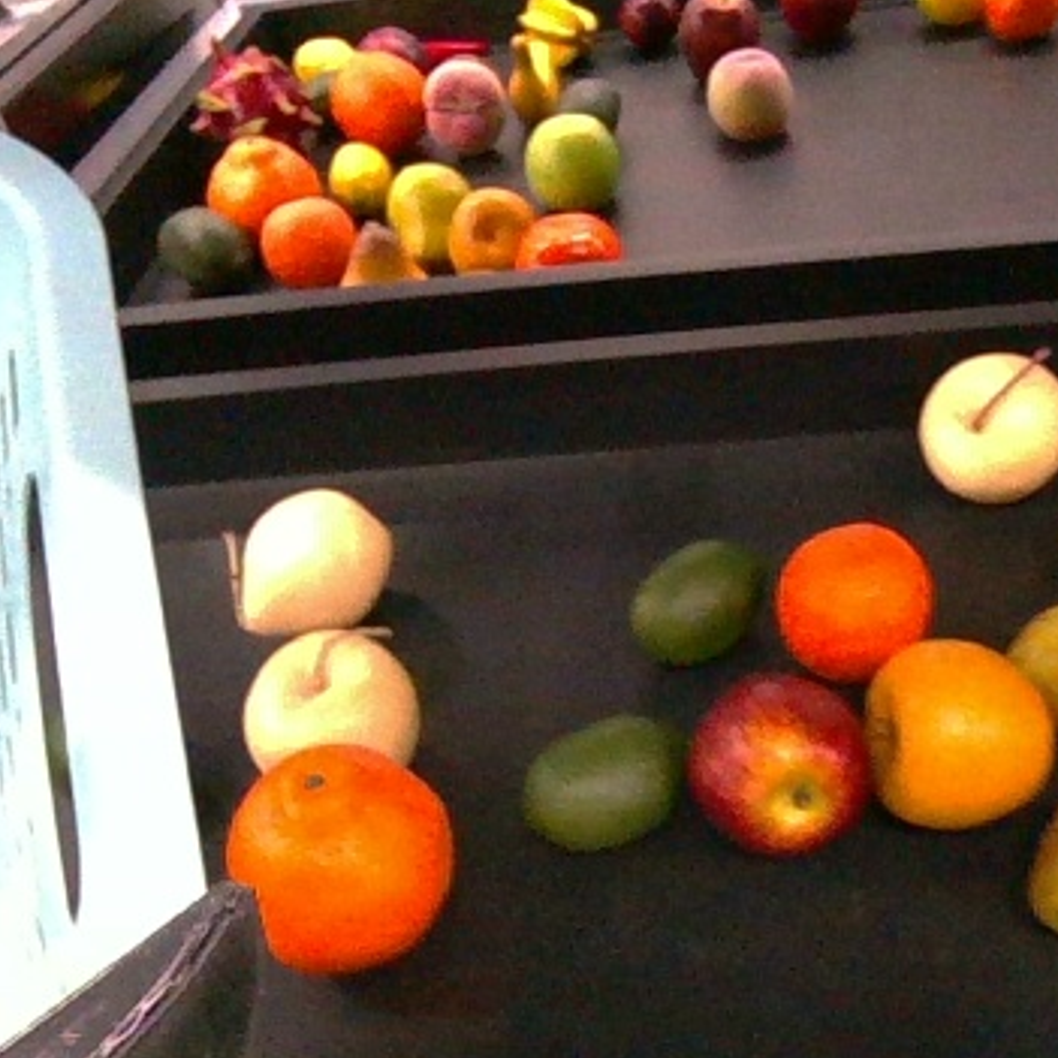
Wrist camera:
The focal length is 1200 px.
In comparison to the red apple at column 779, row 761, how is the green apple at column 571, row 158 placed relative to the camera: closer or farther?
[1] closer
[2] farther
[2]
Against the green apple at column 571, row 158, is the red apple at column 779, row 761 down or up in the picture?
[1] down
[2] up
[1]
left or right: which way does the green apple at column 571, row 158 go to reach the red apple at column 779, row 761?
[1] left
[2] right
[2]
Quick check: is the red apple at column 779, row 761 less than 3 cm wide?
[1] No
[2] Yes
[1]
